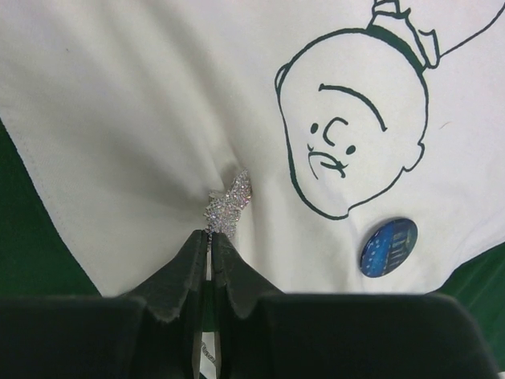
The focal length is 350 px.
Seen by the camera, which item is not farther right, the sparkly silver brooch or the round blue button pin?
the sparkly silver brooch
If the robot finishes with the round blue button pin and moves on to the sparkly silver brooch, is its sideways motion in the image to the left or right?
left
